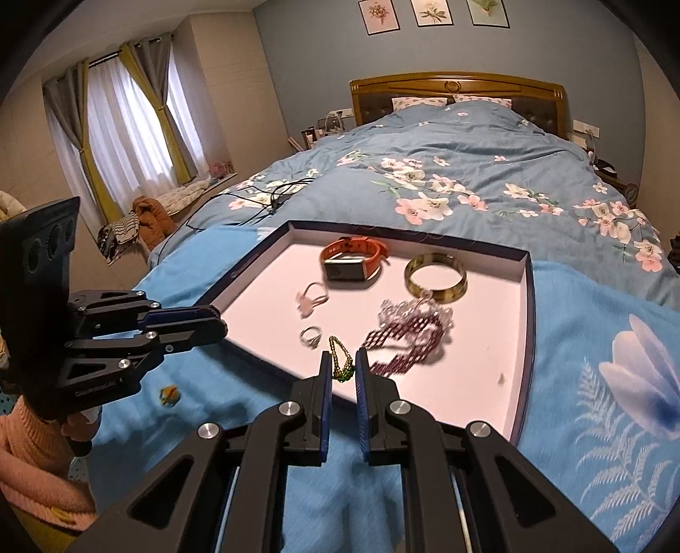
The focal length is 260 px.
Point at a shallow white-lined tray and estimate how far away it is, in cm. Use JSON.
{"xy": [473, 379], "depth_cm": 16.3}
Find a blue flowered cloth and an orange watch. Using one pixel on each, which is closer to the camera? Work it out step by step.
Blue flowered cloth: at (345, 496), depth ~ 12.4 cm
Orange watch: at (338, 267), depth ~ 25.6 cm
Comparison: 12.4 < 25.6
Answer: blue flowered cloth
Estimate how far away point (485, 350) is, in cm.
17.6
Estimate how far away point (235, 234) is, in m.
0.423
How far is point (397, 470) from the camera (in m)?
0.130
